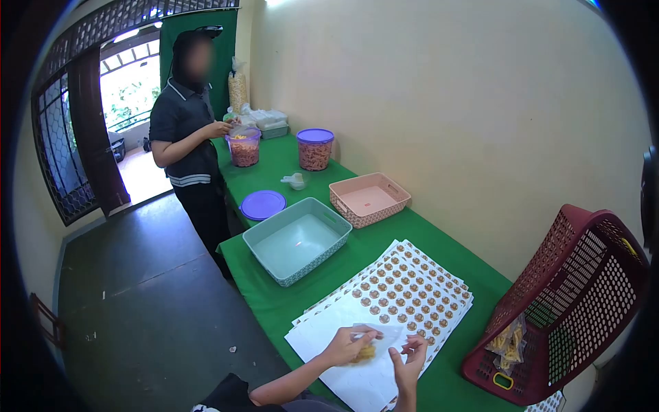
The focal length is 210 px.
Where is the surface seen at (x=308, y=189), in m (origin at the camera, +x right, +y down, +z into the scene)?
(-0.127, -0.049, 1.002)

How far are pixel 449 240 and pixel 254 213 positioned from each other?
822 mm

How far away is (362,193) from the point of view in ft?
3.473

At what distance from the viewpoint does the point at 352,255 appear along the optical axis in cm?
72.1

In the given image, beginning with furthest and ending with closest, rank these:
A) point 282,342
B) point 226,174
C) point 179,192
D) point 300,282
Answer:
1. point 226,174
2. point 179,192
3. point 300,282
4. point 282,342

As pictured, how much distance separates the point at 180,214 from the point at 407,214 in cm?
205.5

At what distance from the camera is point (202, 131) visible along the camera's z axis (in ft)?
2.412

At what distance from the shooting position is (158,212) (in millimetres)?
1590

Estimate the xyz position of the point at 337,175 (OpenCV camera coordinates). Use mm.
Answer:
(16, -134, 1173)

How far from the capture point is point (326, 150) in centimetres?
111.4

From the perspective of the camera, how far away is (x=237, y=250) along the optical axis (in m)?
0.656

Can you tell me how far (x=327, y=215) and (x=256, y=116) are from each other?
1.116 metres

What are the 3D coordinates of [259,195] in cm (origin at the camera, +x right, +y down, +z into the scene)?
(-34.3, -1.8, 91.9)

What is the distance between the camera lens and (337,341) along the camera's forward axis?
0.313 metres

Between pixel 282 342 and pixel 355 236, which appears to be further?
pixel 355 236

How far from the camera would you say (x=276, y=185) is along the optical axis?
100.9cm

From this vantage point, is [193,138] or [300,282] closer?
[300,282]

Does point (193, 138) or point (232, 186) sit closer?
point (193, 138)

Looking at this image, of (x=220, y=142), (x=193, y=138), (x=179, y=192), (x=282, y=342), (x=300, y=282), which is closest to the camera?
(x=282, y=342)

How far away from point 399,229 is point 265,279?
21.44 inches

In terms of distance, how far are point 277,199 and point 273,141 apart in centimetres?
73.1

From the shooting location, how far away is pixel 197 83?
67.0 cm

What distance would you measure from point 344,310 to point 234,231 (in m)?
0.983
